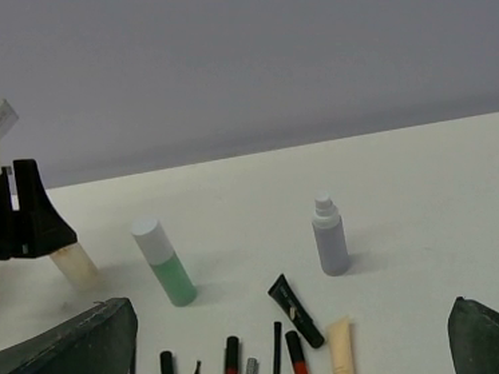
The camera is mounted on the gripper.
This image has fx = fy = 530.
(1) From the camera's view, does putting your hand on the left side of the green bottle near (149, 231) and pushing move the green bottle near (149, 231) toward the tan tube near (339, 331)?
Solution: yes
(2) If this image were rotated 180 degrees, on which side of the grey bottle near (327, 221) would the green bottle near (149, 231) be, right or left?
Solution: right
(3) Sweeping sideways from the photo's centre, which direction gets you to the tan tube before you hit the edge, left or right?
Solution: right
